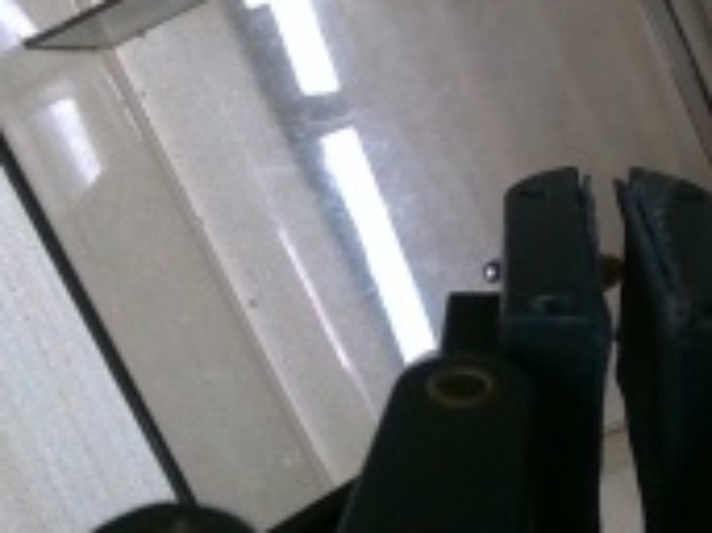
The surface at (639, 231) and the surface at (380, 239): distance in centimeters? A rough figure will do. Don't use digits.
Seven centimetres
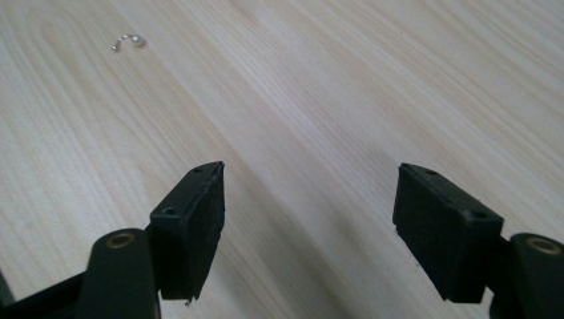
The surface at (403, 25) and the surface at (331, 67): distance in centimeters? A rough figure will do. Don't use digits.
Five centimetres
